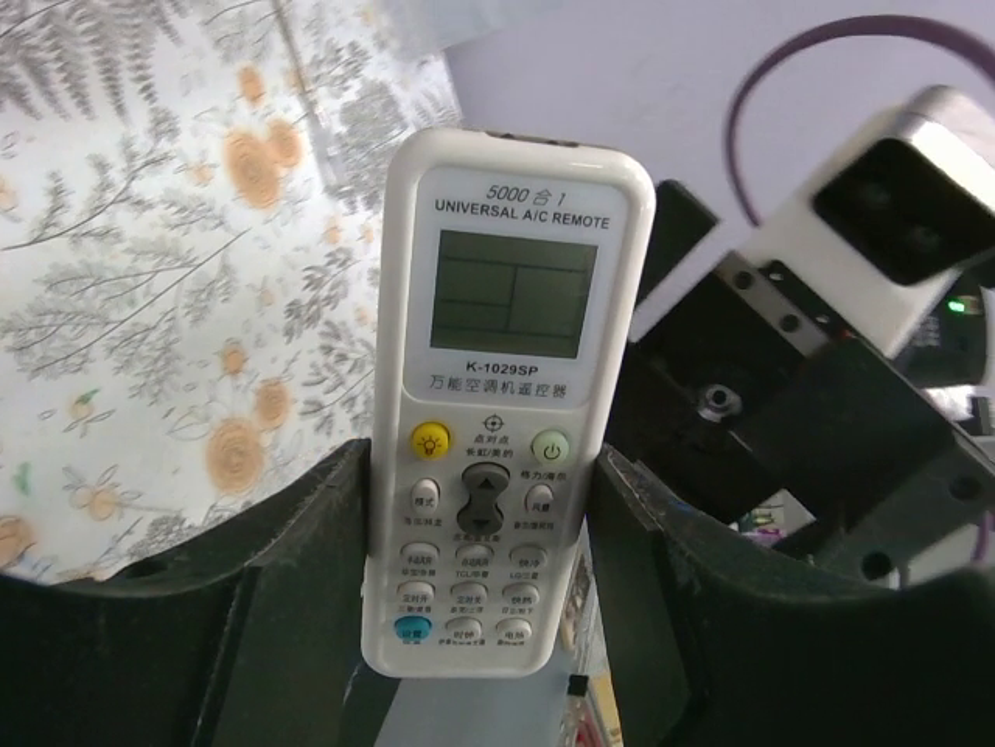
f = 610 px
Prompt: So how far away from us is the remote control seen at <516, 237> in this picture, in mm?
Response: Roughly 110 mm.

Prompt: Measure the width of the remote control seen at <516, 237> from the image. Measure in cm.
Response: I'd put it at 4.8 cm.

